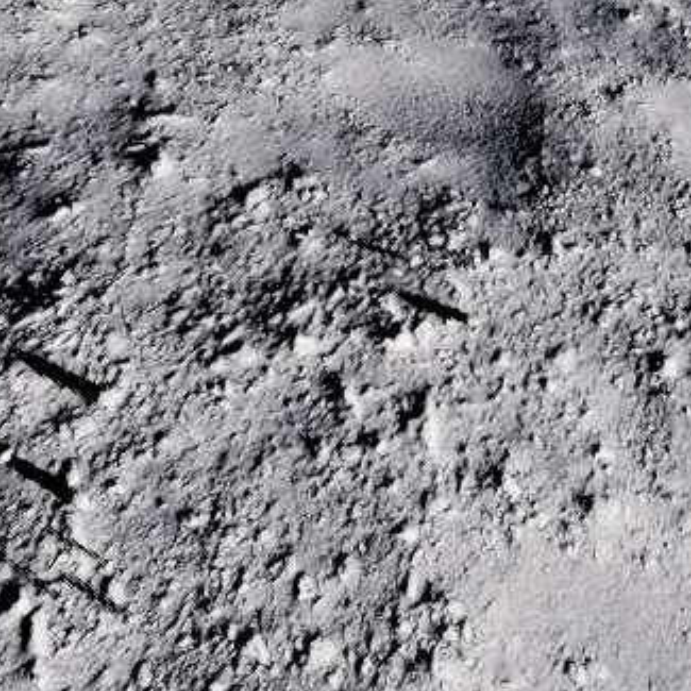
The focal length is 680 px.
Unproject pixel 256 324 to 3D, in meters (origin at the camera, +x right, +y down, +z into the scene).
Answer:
(-0.27, -0.06, 2.04)

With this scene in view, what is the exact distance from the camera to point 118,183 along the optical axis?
7.54 ft

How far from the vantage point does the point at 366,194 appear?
2.47 meters

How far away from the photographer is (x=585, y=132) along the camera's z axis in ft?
9.61

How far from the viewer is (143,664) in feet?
4.76

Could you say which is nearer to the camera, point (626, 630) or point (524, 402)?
point (626, 630)

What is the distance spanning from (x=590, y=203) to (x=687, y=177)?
1.78 feet

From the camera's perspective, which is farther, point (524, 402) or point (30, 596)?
point (524, 402)

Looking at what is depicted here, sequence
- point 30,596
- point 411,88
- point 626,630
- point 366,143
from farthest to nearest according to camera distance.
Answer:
point 411,88 → point 366,143 → point 626,630 → point 30,596

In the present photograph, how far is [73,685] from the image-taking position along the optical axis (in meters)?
1.41

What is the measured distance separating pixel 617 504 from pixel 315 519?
2.80 feet

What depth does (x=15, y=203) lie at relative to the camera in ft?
7.14

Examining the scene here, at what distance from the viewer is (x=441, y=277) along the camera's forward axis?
2.28 metres

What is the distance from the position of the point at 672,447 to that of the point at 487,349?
621mm

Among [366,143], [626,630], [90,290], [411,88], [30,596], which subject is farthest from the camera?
[411,88]

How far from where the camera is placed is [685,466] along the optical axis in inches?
78.7

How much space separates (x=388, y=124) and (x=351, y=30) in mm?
658

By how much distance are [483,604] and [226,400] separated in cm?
86

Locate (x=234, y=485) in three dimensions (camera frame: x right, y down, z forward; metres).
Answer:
(-0.28, 0.36, 1.73)

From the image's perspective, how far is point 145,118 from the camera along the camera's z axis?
252 centimetres

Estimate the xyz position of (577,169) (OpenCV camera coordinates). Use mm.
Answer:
(935, -705, 2766)

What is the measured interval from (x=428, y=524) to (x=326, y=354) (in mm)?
582

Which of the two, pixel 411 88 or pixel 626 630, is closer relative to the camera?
pixel 626 630
